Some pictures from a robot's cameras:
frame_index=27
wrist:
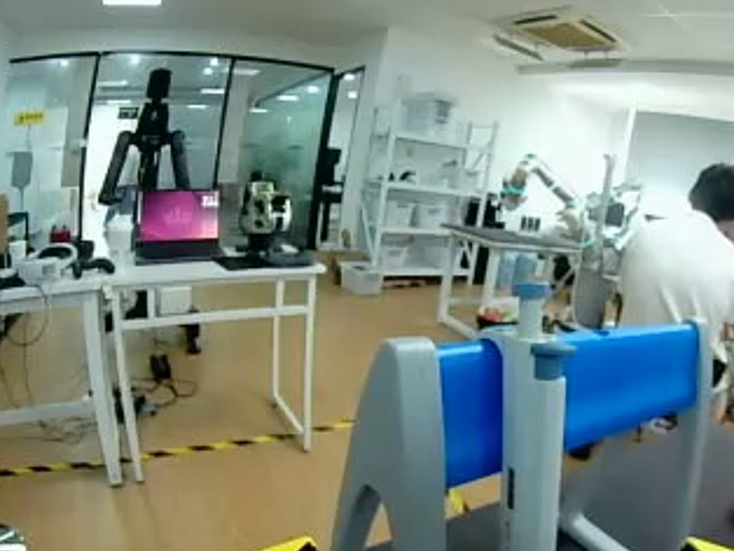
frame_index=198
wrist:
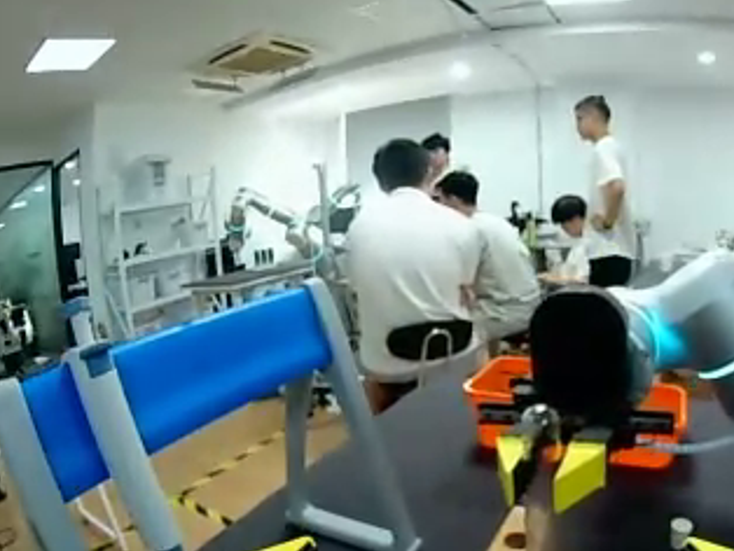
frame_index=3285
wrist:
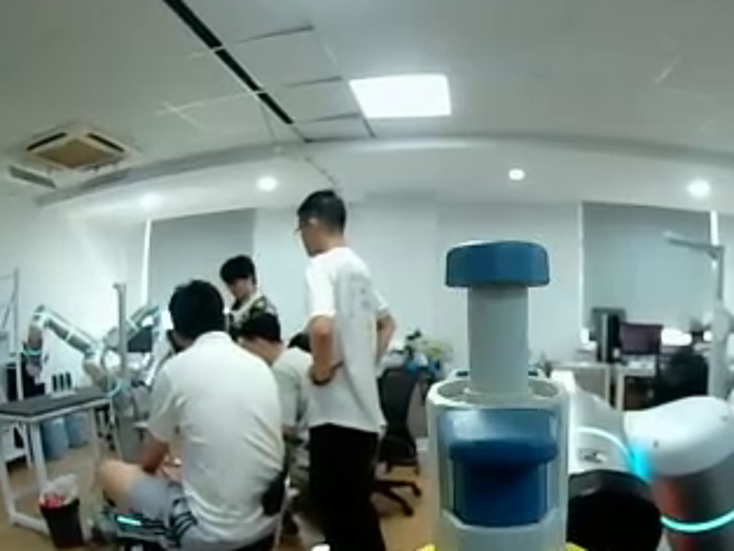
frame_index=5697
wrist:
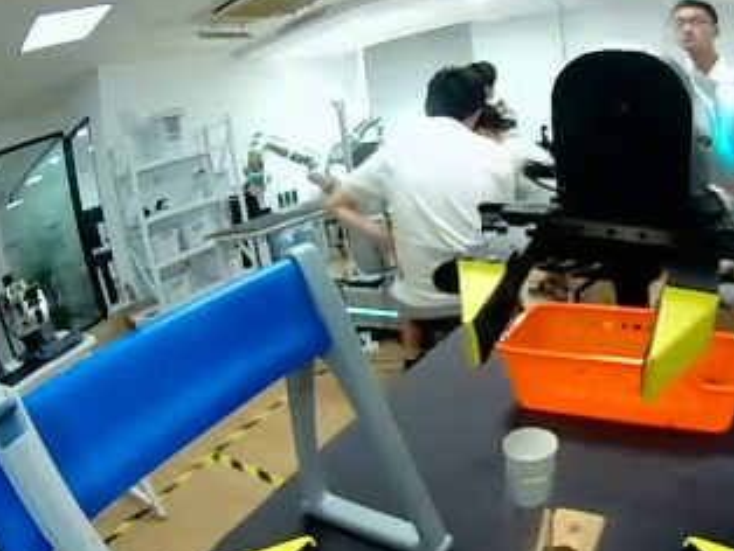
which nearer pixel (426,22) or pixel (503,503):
Pixel (503,503)
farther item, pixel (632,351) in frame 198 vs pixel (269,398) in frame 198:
Pixel (269,398) in frame 198
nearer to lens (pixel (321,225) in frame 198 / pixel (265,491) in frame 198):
Pixel (265,491) in frame 198
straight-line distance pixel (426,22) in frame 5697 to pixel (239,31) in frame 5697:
6.8 feet
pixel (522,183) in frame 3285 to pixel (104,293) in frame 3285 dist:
16.2 feet
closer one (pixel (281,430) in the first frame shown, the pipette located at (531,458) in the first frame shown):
The pipette located at (531,458) in the first frame shown
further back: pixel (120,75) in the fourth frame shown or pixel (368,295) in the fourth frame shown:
Pixel (120,75) in the fourth frame shown
